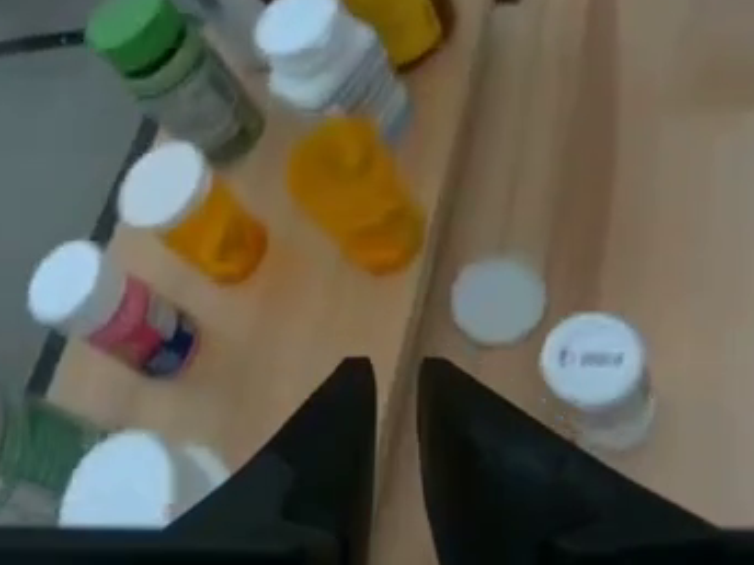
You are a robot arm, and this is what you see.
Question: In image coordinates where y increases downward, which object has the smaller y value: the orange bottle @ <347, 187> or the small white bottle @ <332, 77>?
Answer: The small white bottle.

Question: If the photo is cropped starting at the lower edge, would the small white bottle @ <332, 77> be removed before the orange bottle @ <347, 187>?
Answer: No.

